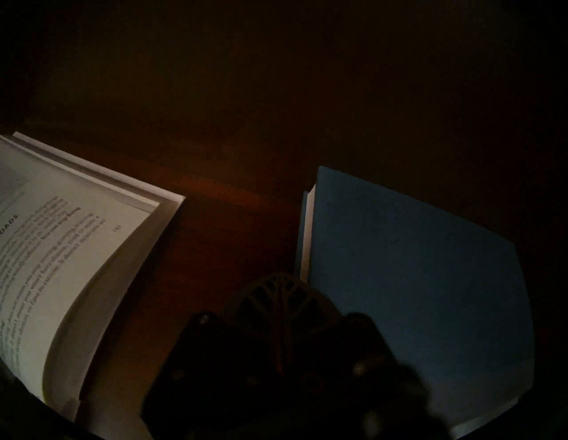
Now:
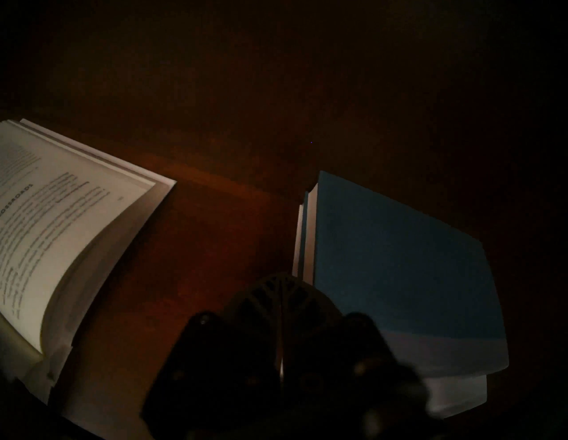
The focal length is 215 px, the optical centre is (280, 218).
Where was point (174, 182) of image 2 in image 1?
[183, 198]
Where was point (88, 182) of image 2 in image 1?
[83, 207]
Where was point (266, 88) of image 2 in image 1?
[290, 80]
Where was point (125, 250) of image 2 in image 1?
[130, 285]
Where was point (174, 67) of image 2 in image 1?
[174, 61]
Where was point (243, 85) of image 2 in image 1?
[260, 78]
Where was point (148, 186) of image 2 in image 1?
[152, 208]
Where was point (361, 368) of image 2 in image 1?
on the gripper
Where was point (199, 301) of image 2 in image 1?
hidden
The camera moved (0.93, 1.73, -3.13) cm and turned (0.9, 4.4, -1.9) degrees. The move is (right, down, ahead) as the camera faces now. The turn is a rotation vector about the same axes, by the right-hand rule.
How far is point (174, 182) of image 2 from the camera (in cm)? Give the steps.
Match in image 1: (183, 198)
Lens distortion: small
Corrected for the turn = (183, 198) rotated by (-0.9, -4.4, 1.9) degrees = (163, 197)
Parallax in y = 197 - 182 = 15 px
Pixels from centre = 197 - 218 = -21 px
Depth = (focal length × move down - pixels from centre × move ahead) / parallax = (215 × 1.73 - (-21) × (-3.13)) / 15 = (371.95 - 65.73) / 15 = 306.22 / 15 = 20.4 cm
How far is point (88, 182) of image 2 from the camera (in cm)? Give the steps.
Match in image 1: (83, 207)
Lens distortion: too large to triangulate
Depth ≈ 14.0 cm
